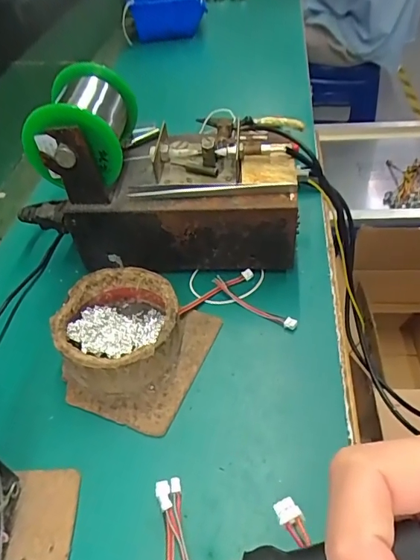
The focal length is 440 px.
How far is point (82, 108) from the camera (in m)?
0.306
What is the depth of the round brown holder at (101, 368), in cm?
31.0
